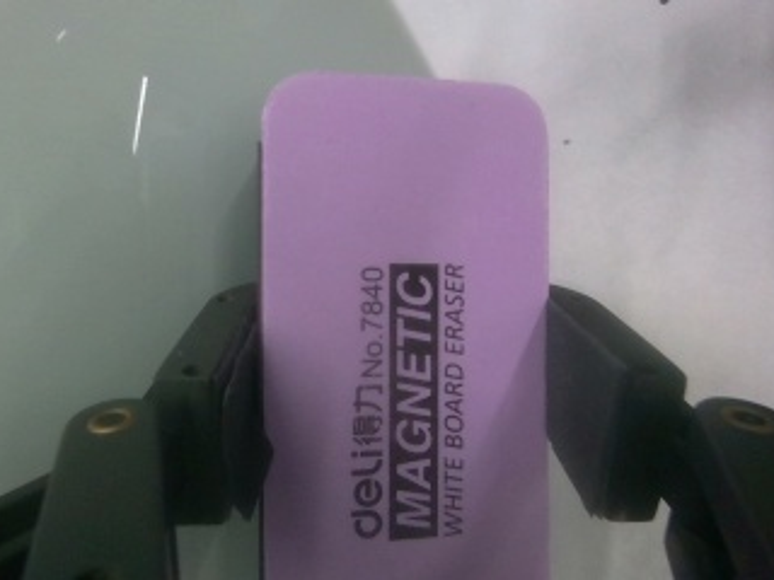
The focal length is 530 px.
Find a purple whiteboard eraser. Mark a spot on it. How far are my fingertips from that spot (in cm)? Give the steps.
Where the fingertips would meet: at (390, 325), depth: about 11.4 cm
Purple whiteboard eraser: at (405, 257), depth: about 7.8 cm
Ahead = object depth - fingertip depth = 7.8 - 11.4 = -3.6 cm
Right of the fingertips: about -0.1 cm
Down from the fingertips: about -1.2 cm
Total distance = sqrt(ahead^2 + right^2 + down^2) = sqrt((-3.6)^2 + (-0.1)^2 + (-1.2)^2) = 3.8 cm
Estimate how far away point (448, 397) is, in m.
0.08
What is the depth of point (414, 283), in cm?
7.8
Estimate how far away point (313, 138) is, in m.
0.08
